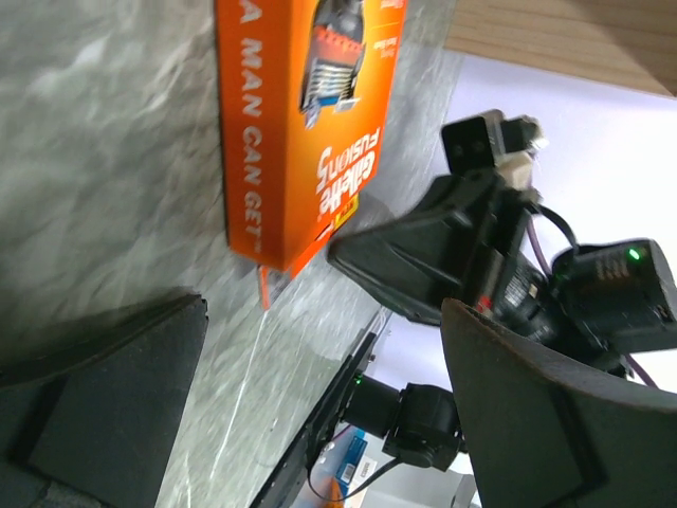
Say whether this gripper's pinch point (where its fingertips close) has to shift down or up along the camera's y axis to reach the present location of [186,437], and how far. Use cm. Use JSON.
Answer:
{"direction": "down", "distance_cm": 6.2}

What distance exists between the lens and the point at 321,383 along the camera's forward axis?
40.5cm

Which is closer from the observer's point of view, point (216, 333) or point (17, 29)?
point (17, 29)

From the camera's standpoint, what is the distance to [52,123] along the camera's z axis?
8.1 cm

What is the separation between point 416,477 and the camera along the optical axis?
1.097m

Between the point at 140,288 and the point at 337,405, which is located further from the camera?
the point at 337,405

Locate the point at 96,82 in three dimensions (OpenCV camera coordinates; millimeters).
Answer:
(-51, -37, 86)

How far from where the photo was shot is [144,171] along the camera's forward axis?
4.22 inches

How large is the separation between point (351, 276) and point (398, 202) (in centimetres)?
25.0

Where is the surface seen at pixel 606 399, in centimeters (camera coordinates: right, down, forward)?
(4.0, 2.1, 6.0)

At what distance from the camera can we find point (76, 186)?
9.0 cm

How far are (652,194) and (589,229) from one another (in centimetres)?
8.6

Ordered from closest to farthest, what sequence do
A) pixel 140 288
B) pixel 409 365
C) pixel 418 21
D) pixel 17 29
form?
1. pixel 17 29
2. pixel 140 288
3. pixel 418 21
4. pixel 409 365

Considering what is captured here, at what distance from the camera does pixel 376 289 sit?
0.227 metres

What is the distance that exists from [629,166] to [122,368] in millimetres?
657

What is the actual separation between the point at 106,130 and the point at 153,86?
0.056 ft

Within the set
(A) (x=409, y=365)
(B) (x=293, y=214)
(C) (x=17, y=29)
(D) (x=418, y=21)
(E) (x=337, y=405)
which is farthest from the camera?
(A) (x=409, y=365)

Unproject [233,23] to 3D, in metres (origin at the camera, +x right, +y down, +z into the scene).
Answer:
(-0.028, -0.062, 0.109)

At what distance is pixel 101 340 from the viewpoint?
9.8 centimetres

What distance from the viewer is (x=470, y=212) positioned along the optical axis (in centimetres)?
24.5

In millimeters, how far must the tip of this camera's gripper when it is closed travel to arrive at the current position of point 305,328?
148

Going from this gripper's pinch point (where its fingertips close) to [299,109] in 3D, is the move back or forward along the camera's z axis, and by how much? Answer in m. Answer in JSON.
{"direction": "back", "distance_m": 0.028}

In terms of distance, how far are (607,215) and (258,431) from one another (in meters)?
0.567

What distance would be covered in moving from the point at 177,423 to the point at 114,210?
0.067 m

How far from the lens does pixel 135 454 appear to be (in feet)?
0.331

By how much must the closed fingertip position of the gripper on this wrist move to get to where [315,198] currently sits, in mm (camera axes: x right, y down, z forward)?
(-2, -40, 7)
